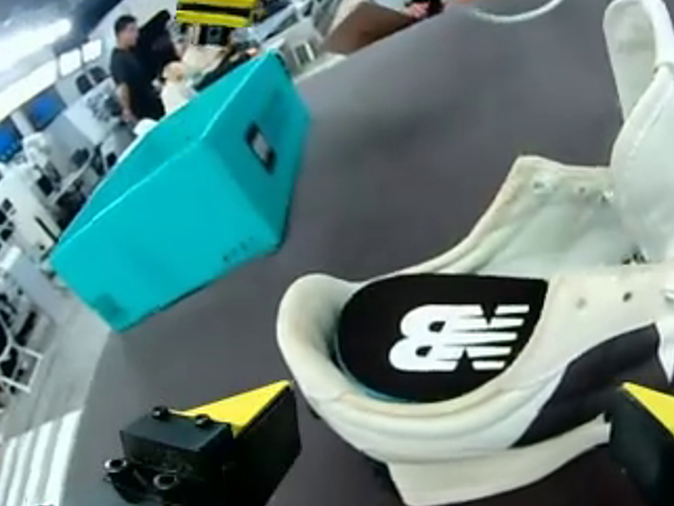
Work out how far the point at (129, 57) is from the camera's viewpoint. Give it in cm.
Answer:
Looking through the camera, the point at (129, 57) is about 337.5 cm away.
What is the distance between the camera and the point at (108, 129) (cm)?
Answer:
The point at (108, 129) sits 530.6 cm from the camera.
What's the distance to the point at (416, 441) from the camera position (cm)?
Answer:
The point at (416, 441) lies at roughly 15.5 cm from the camera.
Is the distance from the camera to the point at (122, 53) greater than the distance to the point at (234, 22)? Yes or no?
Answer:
Yes.
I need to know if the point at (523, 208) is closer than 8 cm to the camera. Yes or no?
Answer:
No.
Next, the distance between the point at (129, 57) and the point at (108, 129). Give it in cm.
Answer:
The distance of the point at (129, 57) from the point at (108, 129) is about 230.3 cm.
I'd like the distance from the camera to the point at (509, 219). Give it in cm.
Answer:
From the lens, the point at (509, 219) is about 16.8 cm away.
